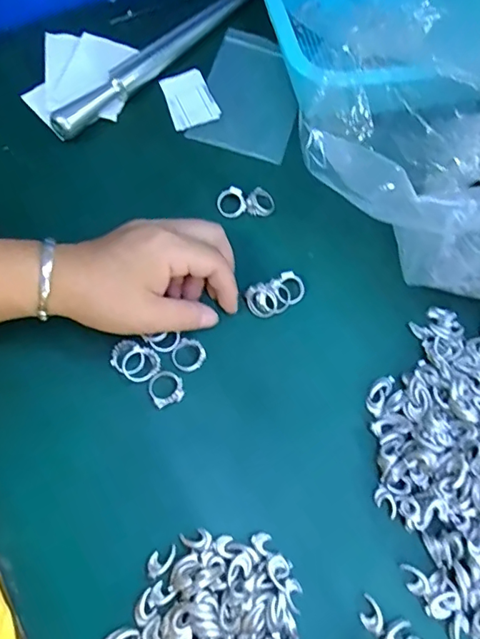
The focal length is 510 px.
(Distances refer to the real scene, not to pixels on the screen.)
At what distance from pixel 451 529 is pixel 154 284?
237 mm

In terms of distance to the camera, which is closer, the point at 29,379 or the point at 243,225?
the point at 29,379

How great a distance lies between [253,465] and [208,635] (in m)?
0.099

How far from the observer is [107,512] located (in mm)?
315

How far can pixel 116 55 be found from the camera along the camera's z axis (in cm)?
41.6

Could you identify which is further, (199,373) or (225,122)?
(225,122)

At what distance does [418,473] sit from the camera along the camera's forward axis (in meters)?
0.326

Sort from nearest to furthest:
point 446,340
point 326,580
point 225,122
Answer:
point 326,580, point 446,340, point 225,122

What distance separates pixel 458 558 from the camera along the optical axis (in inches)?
12.21

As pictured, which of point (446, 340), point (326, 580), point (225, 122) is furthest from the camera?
point (225, 122)

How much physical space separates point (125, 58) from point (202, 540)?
0.367m

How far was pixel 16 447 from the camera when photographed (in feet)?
1.058

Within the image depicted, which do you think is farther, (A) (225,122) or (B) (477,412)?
(A) (225,122)

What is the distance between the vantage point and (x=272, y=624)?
28.3cm

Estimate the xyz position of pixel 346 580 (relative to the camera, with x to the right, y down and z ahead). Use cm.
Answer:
(6.5, 15.9, 30.9)

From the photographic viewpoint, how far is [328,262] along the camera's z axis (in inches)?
15.11

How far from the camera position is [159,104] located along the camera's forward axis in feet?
1.357

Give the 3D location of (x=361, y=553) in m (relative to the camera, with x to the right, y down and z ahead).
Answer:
(0.075, 0.145, 0.314)

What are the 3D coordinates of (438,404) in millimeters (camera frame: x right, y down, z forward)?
(130, 55, 333)

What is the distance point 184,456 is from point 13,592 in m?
0.123

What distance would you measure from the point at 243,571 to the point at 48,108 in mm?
362

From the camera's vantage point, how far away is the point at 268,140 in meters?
0.405

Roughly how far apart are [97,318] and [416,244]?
21.8cm
